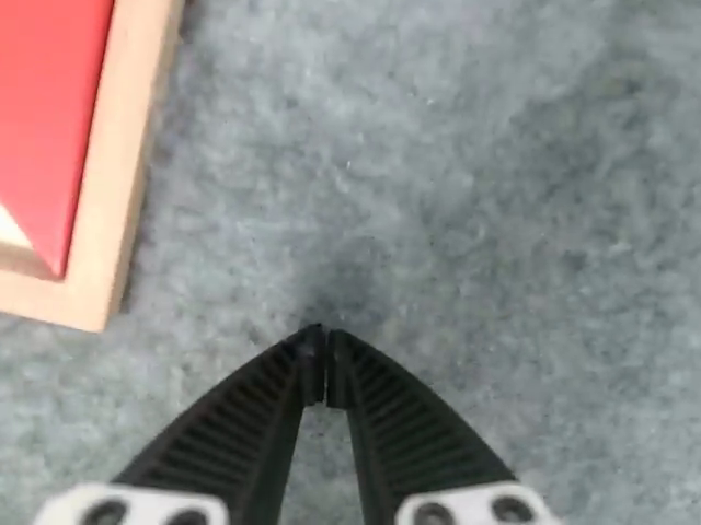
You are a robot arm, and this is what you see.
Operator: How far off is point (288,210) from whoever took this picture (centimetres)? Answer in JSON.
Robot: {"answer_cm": 11.0}
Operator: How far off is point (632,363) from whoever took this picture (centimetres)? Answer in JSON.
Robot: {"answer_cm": 12.3}
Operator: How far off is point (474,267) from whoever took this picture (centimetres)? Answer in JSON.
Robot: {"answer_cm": 11.5}
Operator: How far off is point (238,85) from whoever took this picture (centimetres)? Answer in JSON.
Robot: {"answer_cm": 10.4}
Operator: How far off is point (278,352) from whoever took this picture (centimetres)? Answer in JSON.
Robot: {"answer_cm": 10.7}
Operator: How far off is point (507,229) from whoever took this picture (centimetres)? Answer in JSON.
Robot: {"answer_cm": 11.3}
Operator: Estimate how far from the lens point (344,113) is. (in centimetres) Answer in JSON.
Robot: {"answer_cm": 10.6}
